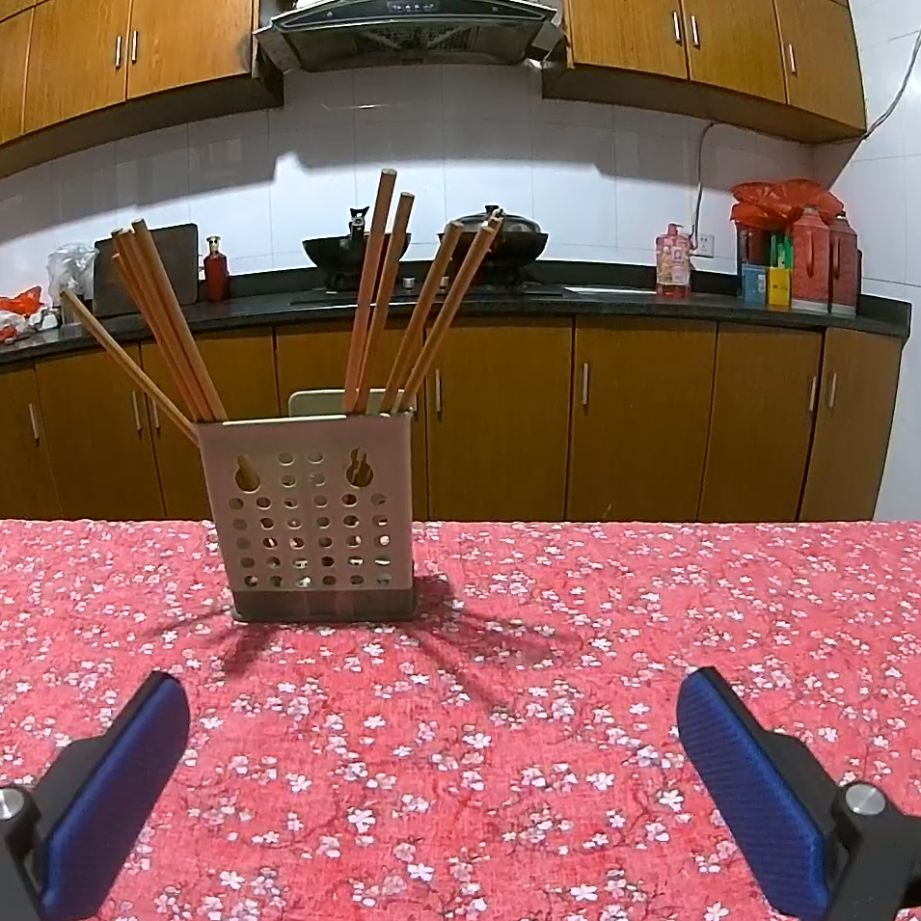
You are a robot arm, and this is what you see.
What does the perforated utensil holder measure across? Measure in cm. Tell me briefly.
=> Looks like 12.7 centimetres.
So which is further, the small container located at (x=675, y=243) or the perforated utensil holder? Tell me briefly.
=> The small container is more distant.
